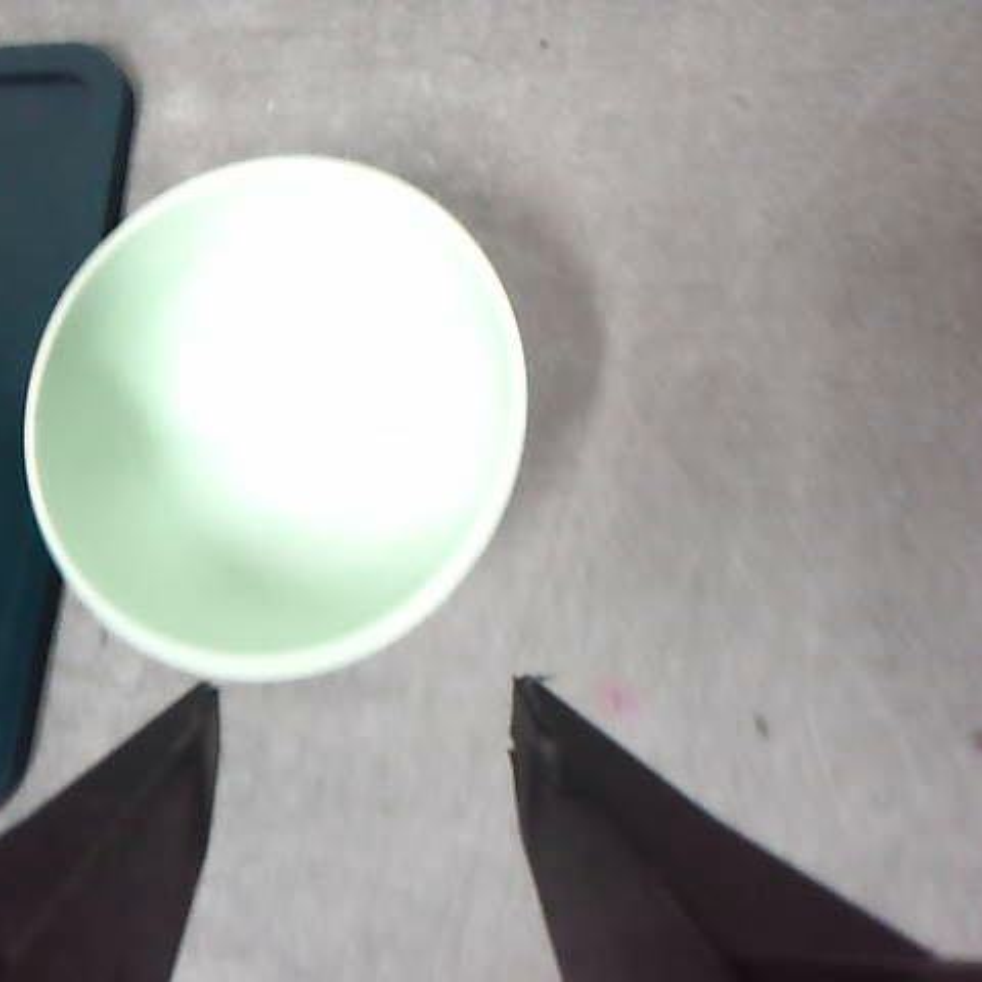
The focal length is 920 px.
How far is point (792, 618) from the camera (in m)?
0.254
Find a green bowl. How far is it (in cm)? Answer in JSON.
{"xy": [277, 399], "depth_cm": 30.3}
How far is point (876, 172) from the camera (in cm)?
27.1
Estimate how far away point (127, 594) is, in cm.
25.1
